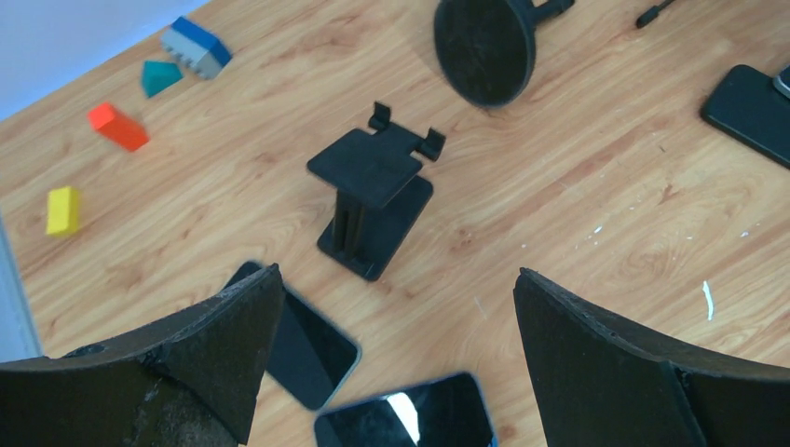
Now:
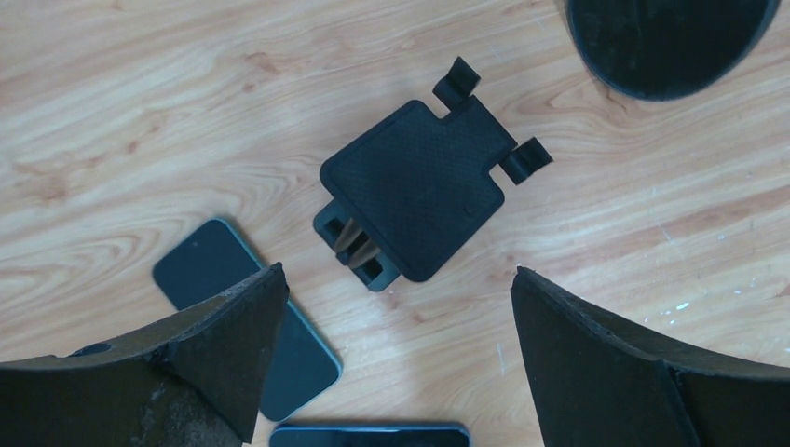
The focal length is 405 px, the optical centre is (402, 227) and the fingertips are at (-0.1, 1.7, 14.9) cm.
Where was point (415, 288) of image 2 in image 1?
[400, 272]
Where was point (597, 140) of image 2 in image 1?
[492, 141]
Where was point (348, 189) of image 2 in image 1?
[322, 172]
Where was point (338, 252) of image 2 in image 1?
[336, 254]
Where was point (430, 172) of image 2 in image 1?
[371, 157]
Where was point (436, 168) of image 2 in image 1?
[374, 155]
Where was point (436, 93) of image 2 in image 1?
[370, 126]
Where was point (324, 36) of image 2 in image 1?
[302, 133]
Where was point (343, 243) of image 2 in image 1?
[335, 236]
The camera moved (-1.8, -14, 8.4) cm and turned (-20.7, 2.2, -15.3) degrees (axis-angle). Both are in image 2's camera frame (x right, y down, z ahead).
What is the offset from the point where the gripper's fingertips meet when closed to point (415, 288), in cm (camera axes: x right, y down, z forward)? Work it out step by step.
In image 1: (400, 272)
Lens distortion: small
Corrected for the turn = (400, 272) rotated by (20.7, -2.2, 15.3) degrees = (392, 121)
Disparity in y = 121 - 288 = -167 px
Pixels from centre = 121 - 227 = -106 px
Depth = (focal length * move down - pixels from centre * move ahead) / disparity = (405 * (-14) - (-106) * 8.4) / (-167) = (-5670 - (-890.4)) / (-167) = -4779.6 / (-167) = 28.6 cm
Right of the camera = (x - centre x) * depth / focal length = (415 - 402) * 28.6 / 405 = 0.9 cm
Down from the camera = (y - centre y) * depth / focal length = (288 - 227) * 28.6 / 405 = 4.3 cm
From the fingertips = (right, down, depth) - fingertips = (0.9, 4.3, 28.6) - (-0.1, 1.7, 14.9) = (1.0, 2.6, 13.7) cm
Between the fingers? no
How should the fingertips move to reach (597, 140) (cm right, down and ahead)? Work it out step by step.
In image 1: (492, 141)
Lens distortion: small
Corrected for the turn = (492, 141) rotated by (20.7, -2.2, 15.3) degrees = (531, 2)
Disparity in y = 2 - 140 = -138 px
Pixels from centre = 2 - 227 = -225 px
Depth = (focal length * move down - pixels from centre * move ahead) / disparity = (405 * (-14) - (-225) * 8.4) / (-138) = (-5670 - (-1890)) / (-138) = -3780 / (-138) = 27.4 cm
Right of the camera: about 13.3 cm
Down from the camera: about -6.0 cm
From the fingertips = (right, down, depth) - fingertips = (13.3, -6.0, 27.4) - (-0.1, 1.7, 14.9) = (13.4, -7.7, 12.5) cm
Between the fingers? no
